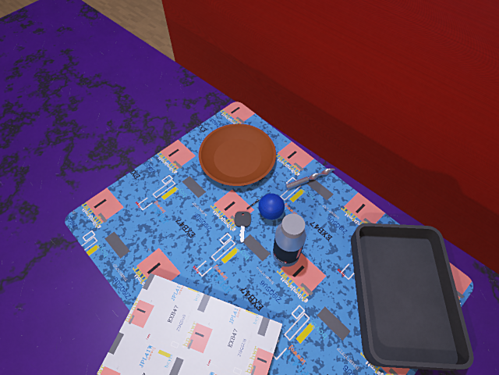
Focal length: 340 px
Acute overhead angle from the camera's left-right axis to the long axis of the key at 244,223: 88°
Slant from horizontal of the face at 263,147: 29°
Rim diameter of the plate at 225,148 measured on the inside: 0.13 meters
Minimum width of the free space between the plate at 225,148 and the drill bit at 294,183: 0.04 meters
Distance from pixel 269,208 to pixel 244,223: 0.05 meters
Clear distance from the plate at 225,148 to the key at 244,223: 0.04 meters
